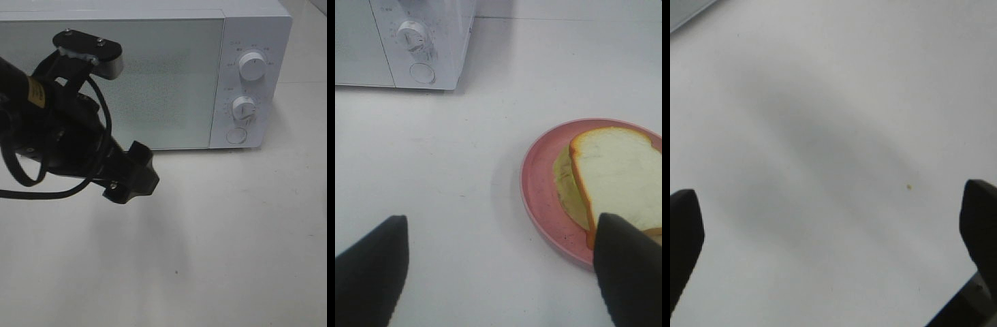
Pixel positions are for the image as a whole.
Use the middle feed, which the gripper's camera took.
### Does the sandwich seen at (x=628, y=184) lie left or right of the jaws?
right

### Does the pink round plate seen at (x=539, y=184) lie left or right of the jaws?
right

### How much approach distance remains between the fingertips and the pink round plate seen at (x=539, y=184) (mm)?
271 mm

